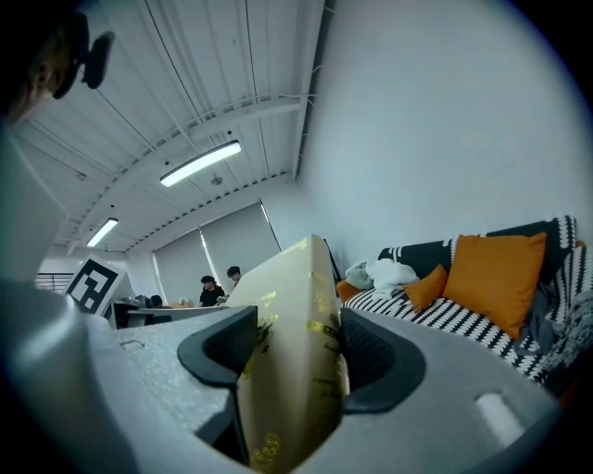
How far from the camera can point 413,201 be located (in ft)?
2.87

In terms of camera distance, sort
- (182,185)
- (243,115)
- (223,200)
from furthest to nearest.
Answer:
(223,200) > (182,185) > (243,115)

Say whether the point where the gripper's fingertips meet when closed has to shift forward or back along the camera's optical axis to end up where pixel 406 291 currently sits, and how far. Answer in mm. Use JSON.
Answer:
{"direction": "forward", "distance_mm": 582}

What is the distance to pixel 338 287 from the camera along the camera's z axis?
4.368ft

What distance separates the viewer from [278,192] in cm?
321.3

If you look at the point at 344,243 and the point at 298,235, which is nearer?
the point at 344,243

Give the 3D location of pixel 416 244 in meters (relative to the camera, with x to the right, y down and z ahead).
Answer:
(0.983, 0.050, 0.957)

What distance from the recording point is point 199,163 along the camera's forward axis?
141.7 centimetres

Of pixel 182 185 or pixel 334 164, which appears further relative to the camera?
pixel 182 185

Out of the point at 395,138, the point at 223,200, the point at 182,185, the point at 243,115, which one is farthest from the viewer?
the point at 223,200

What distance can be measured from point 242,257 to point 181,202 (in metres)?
1.82

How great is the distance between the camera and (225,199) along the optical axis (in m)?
3.06

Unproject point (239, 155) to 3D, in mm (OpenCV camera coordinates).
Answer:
(-990, -1423, 2064)

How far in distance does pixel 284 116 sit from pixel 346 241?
7.141 feet

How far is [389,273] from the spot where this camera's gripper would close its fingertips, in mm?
1103

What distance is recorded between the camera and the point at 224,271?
303.1cm

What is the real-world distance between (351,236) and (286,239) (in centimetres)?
149.8

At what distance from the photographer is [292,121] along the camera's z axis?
1814 millimetres

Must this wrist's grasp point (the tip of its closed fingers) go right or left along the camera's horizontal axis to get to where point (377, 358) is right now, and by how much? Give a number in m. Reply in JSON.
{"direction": "right", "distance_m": 0.045}

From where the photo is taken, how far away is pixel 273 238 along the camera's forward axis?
322.2 centimetres

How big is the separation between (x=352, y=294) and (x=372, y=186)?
109.5 cm

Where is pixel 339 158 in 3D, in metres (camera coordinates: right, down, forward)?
(0.513, -0.988, 1.549)

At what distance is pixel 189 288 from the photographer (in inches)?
112.36

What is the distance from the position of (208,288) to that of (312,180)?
115.36 inches

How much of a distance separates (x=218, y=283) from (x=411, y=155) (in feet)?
12.68

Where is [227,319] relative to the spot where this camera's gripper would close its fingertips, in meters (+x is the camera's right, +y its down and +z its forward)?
(-0.030, -0.010, -0.043)

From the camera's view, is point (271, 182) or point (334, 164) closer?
point (334, 164)
